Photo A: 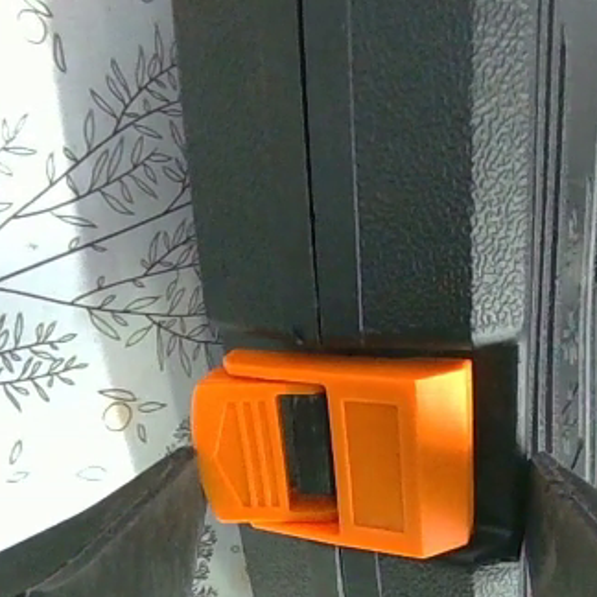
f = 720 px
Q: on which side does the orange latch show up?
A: right
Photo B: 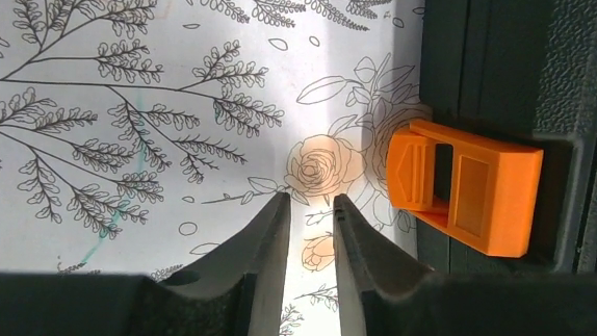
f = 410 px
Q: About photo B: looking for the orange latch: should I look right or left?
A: right
